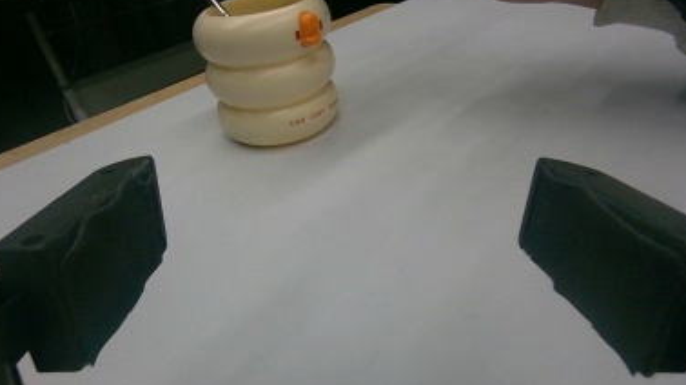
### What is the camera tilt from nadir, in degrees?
54

